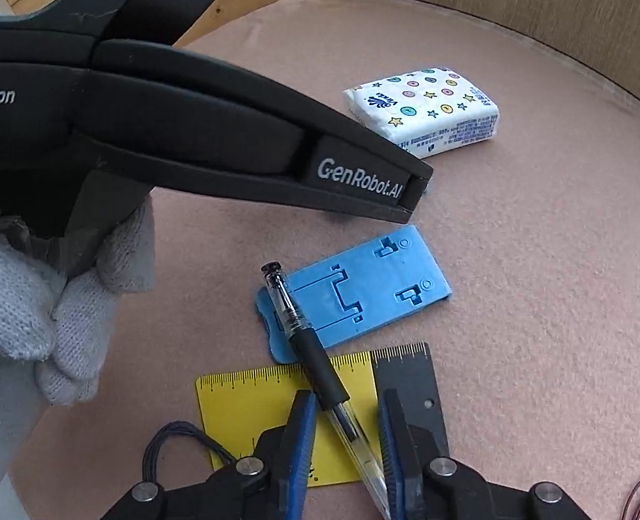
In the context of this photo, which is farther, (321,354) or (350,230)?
(350,230)

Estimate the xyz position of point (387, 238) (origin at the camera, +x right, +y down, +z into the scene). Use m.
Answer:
(0.029, -0.010, 0.149)

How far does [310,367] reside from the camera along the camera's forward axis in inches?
4.77

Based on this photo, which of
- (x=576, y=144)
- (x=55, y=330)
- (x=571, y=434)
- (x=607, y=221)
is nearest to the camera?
(x=55, y=330)

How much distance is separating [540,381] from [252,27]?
1.339ft

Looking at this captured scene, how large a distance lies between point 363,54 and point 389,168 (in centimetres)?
23.2

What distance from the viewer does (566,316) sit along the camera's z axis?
0.125 meters

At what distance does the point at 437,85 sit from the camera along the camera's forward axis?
0.170 meters

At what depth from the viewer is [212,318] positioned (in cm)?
15.0

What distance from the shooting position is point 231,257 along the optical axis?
0.164m

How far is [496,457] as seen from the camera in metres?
0.103

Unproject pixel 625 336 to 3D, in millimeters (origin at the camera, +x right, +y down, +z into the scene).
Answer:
(145, 30, 114)

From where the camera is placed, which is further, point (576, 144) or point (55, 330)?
point (576, 144)

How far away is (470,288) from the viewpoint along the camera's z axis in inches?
5.46

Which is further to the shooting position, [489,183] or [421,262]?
[489,183]

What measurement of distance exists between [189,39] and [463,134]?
333mm

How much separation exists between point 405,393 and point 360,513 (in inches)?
1.95

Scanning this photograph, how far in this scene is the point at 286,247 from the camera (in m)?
0.162

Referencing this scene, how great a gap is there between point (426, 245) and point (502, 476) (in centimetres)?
10.0

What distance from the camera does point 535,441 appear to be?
102 millimetres

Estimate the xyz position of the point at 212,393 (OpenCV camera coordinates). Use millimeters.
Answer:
(-46, 54, 132)

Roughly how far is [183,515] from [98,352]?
0.053m

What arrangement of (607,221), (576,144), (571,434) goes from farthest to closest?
(576,144)
(607,221)
(571,434)
